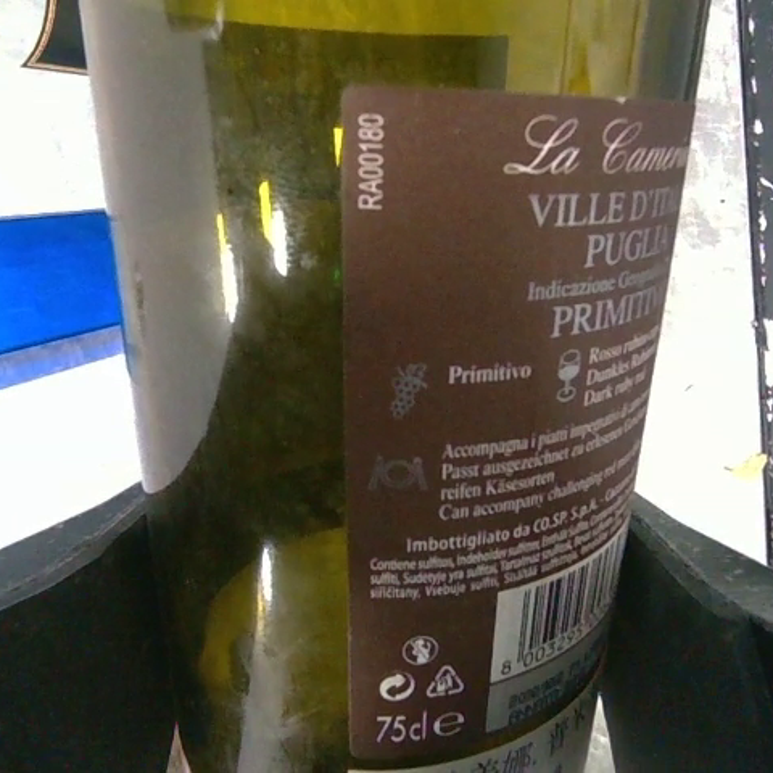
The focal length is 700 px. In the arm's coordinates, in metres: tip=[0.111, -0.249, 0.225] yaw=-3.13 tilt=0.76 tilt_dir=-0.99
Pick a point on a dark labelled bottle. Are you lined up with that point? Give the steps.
Dark labelled bottle: at (221, 73)
Spot straight below the gripper: (620, 325)
Gap right in the image ≈ 0.023 m, after correcting for the viewing angle (in raw pixels, the point is left of the landing spot)
Gap up in the image ≈ 0.068 m
Image right, in the arm's axes = (cos(yaw), sin(yaw)) = (cos(-3.13), sin(-3.13)) = (-1.000, -0.012)
Image up, in the arm's axes = (-sin(yaw), cos(yaw)) = (0.012, -1.000)
Move = gap right × image right + gap up × image up = 0.023 × (-1.000, -0.012) + 0.068 × (0.012, -1.000) = (-0.022, -0.068) m
Target = tip + move = (0.111, -0.249) + (-0.022, -0.068) = (0.089, -0.317) m
Length of the move = √((-0.022)² + (-0.068)²) = 0.071 m
Lined up (within 0.02 m)? 0.071 ≥ 0.02, so no
